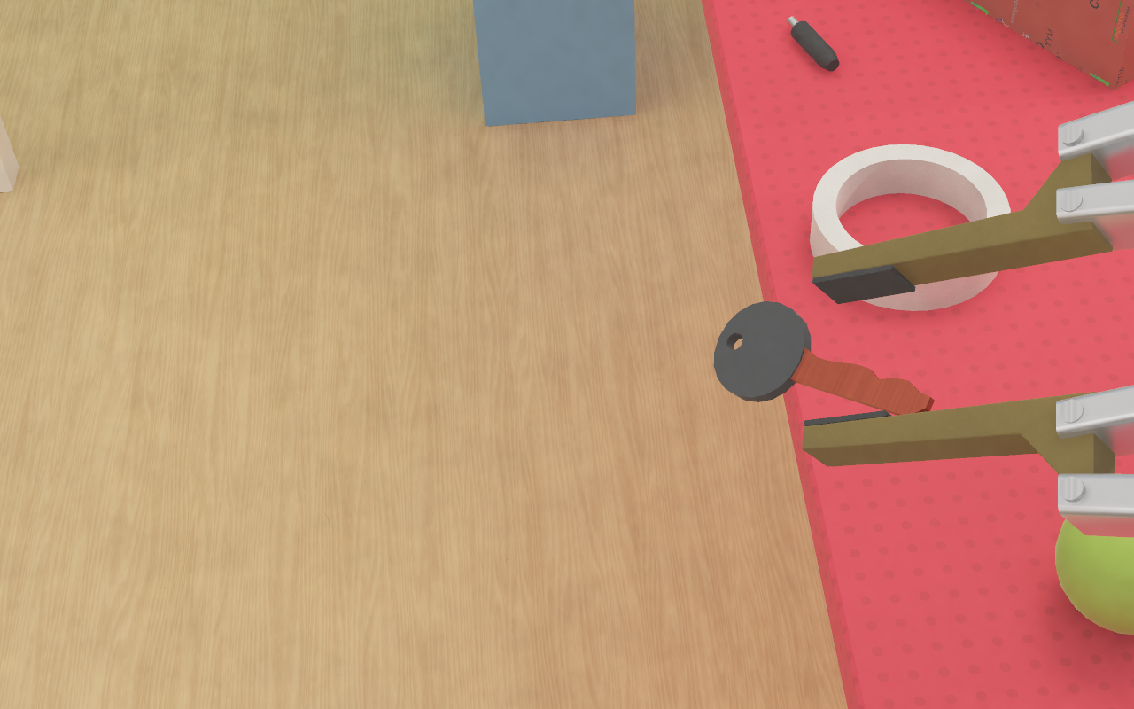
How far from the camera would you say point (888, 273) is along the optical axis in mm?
360

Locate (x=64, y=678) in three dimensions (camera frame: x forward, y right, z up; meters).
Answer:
(1.783, -0.519, -0.334)

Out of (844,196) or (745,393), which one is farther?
(844,196)

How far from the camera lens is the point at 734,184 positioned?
2254mm

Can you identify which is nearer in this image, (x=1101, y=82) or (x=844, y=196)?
(x=844, y=196)

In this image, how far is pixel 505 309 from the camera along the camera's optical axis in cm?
211.7

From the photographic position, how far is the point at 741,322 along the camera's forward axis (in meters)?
0.381

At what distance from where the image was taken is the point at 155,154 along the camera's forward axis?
234.6 cm

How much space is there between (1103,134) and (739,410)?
1658mm

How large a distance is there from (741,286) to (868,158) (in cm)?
122.2

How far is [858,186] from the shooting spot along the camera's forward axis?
91.0 cm

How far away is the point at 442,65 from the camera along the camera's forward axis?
2.452 metres

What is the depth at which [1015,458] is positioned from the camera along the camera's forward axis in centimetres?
79.7

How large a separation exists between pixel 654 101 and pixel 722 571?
79.1 centimetres

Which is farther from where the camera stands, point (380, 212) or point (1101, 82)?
point (380, 212)

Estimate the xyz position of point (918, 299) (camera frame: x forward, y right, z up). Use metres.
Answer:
(0.857, 0.174, 0.027)

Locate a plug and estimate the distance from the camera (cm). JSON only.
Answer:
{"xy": [813, 44], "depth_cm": 99.5}

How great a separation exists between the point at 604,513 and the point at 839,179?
1.041 metres
